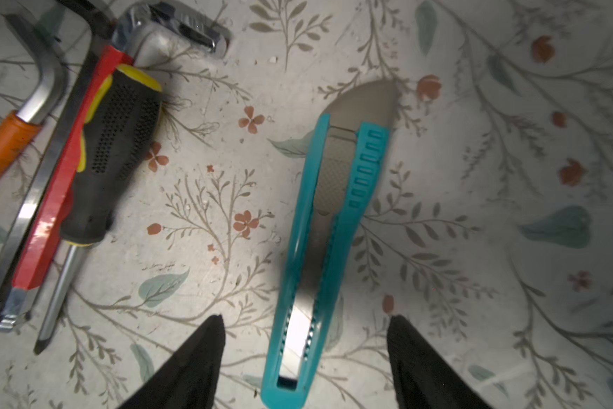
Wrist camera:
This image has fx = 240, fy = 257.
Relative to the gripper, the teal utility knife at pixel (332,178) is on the right.
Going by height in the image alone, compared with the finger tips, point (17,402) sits lower.
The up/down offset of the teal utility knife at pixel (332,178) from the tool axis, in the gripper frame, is 4.6 centimeters up.
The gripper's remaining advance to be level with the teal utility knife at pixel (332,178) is 3.5 centimeters.
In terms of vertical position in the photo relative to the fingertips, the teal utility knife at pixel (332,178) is further up.
